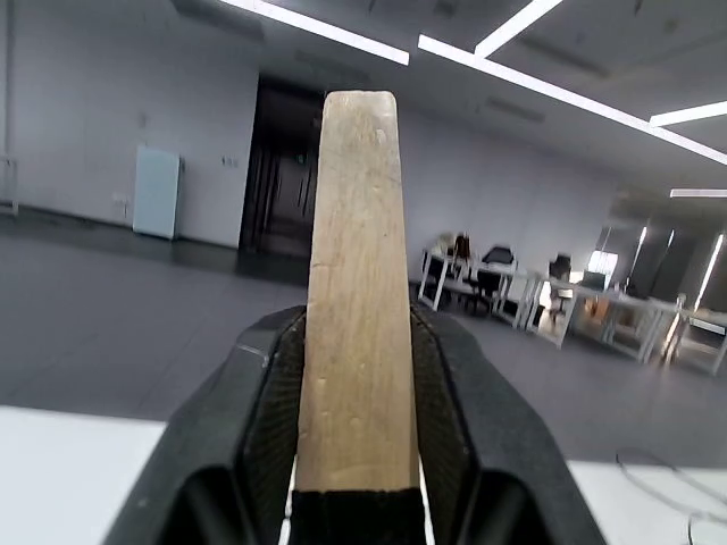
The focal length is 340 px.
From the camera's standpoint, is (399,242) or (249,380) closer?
(249,380)

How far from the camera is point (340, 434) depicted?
8.0 cm

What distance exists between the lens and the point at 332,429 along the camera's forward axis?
0.08 meters

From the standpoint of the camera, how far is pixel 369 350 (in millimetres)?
87

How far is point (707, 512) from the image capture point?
462 mm

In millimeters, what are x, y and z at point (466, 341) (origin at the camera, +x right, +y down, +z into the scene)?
(23, 11, 76)

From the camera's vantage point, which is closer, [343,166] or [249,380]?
[249,380]

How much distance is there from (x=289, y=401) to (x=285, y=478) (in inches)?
0.61

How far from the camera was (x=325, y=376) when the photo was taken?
0.278 ft

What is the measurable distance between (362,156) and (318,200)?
0.073 ft

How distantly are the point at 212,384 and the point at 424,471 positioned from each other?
0.05m

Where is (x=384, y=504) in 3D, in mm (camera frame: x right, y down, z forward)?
(5, 46, 75)

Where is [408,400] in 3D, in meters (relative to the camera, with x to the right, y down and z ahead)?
(0.011, 0.026, 0.083)

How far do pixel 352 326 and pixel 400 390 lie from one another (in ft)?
0.07

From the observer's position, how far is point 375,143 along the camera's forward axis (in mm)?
115

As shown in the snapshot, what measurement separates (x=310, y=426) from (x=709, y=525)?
649 mm

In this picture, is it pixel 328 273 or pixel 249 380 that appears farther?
pixel 328 273

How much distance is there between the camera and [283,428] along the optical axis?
0.232 feet

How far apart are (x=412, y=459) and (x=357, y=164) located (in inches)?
3.43

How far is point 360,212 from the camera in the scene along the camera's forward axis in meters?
0.10

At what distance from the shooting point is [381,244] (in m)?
0.10
